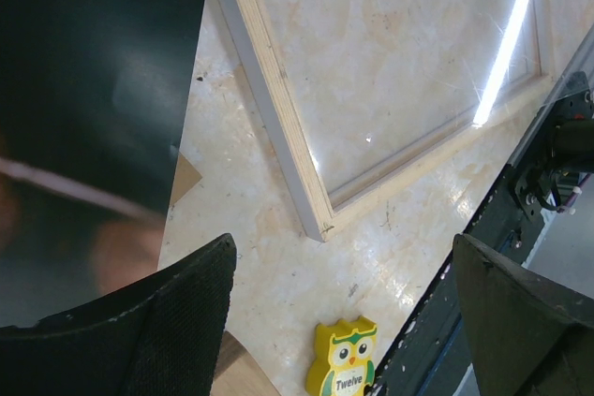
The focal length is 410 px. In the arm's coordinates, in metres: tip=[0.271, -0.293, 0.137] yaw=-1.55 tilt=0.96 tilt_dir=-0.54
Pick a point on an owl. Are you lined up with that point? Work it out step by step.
Owl: at (342, 368)
Going straight down, the gripper lands at: (223, 207)
Gap right in the image: about 0.084 m
Gap up in the image: about -0.128 m
Image right, in the arm's axes = (cos(yaw), sin(yaw)) = (cos(-1.55), sin(-1.55)) = (0.021, -1.000)
Image up, in the arm's axes = (-sin(yaw), cos(yaw)) = (1.000, 0.021)
Move = gap right * image right + gap up * image up = 0.084 * (0.021, -1.000) + (-0.128) * (1.000, 0.021) = (-0.126, -0.087) m
Target = tip + move = (0.271, -0.293) + (-0.126, -0.087) = (0.145, -0.380) m
Length of the move = sqrt((-0.126)^2 + (-0.087)^2) = 0.153 m
Lined up (within 0.02 m)? 0.153 >= 0.02, so no
